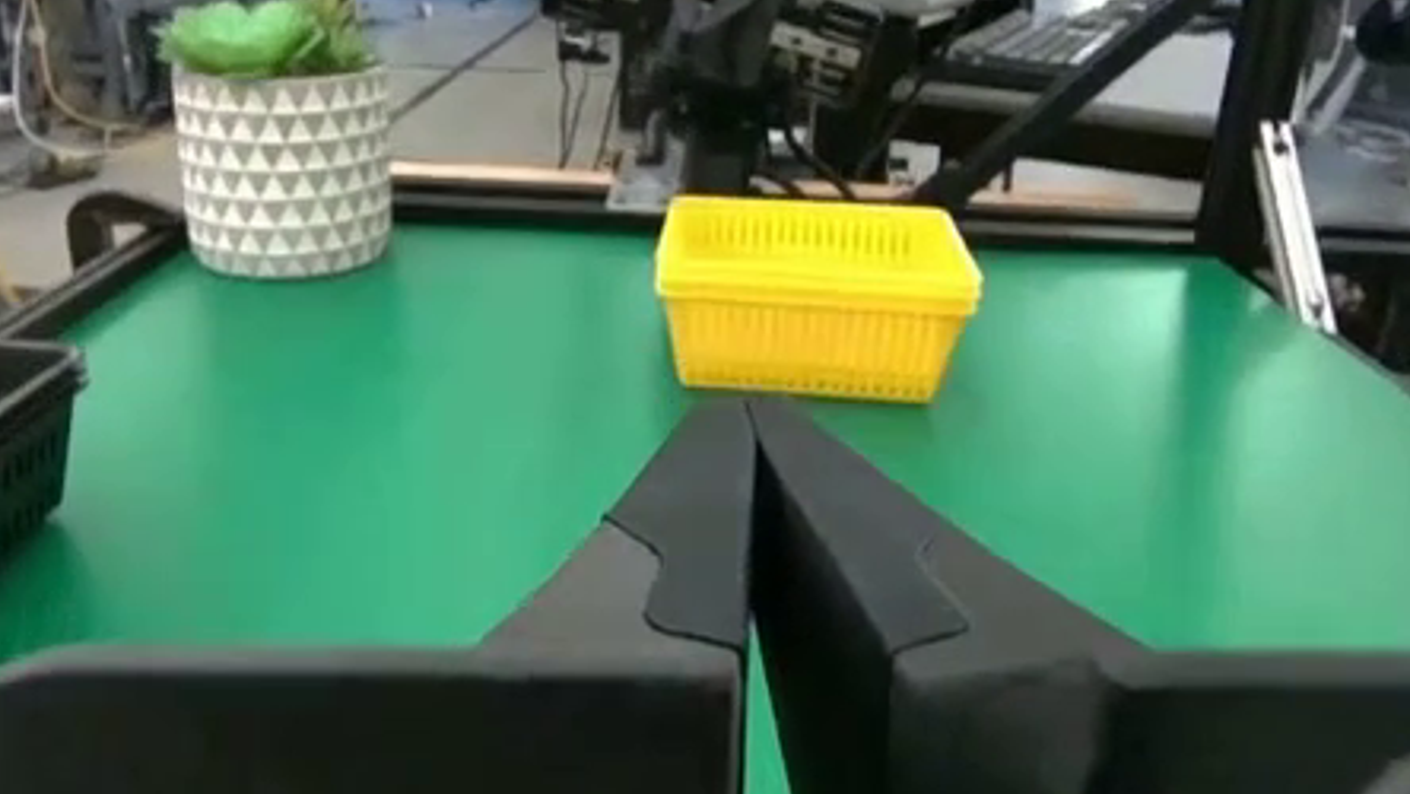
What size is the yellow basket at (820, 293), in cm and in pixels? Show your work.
Physical span ≈ 14.9 cm
Opposite edges: (659, 290), (973, 308)
Apparent span = √((973 − 659)² + (308 − 290)²) = 315 px
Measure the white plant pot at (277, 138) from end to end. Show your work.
Physical span ≈ 12.6 cm
Opposite edges: (182, 173), (389, 173)
Apparent span = 389 − 182 = 207 px
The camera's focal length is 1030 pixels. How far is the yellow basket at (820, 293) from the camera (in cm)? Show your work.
Distance = focal length × physical span ÷ apparent span = 1030 × 14.9 ÷ 315 = 48.7 cm
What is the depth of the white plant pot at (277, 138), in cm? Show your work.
Distance = focal length × physical span ÷ apparent span = 1030 × 12.6 ÷ 207 = 62.7 cm
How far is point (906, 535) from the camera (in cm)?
7.2
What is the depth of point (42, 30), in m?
4.194
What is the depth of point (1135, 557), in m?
0.404
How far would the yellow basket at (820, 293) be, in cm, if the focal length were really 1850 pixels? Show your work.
Distance = focal length × physical span ÷ apparent span = 1850 × 14.9 ÷ 315 = 87.5 cm
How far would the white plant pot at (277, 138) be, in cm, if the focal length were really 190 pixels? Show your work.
Distance = focal length × physical span ÷ apparent span = 190 × 12.6 ÷ 207 = 11.6 cm
